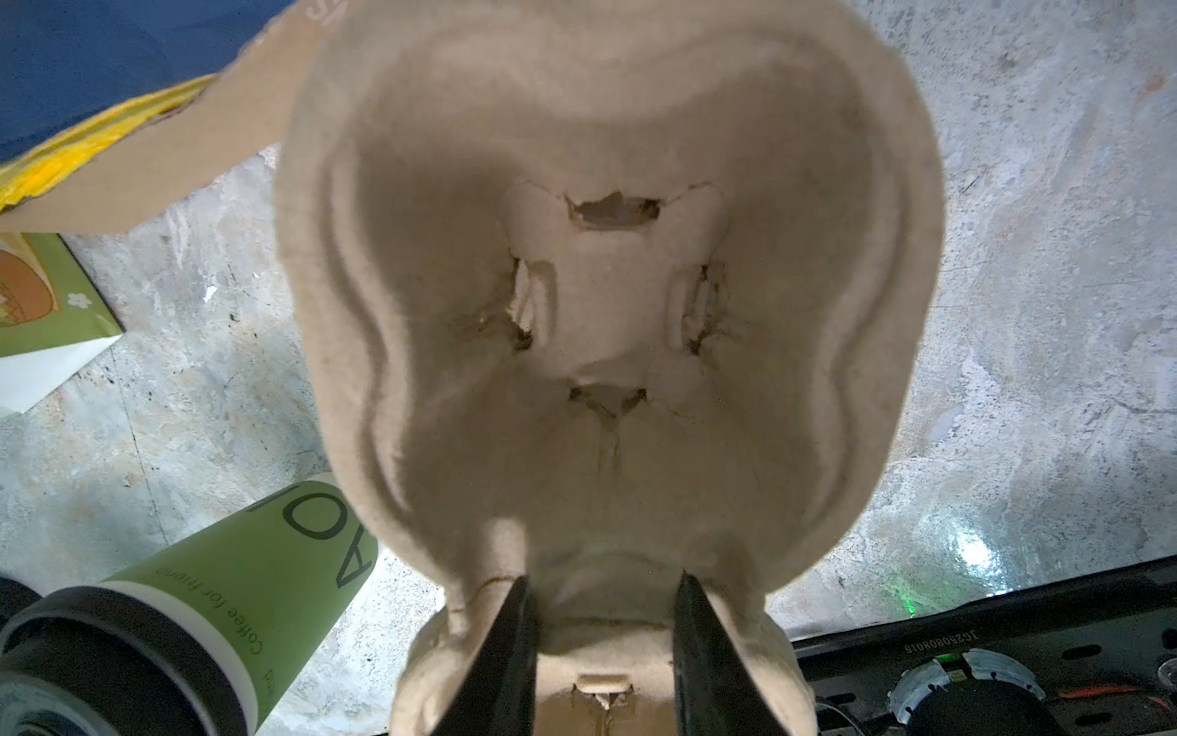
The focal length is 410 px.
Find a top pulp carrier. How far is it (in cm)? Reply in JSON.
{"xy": [605, 319], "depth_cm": 12.2}
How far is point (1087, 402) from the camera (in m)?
0.18
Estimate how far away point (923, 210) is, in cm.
6.5
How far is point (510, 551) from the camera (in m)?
0.09
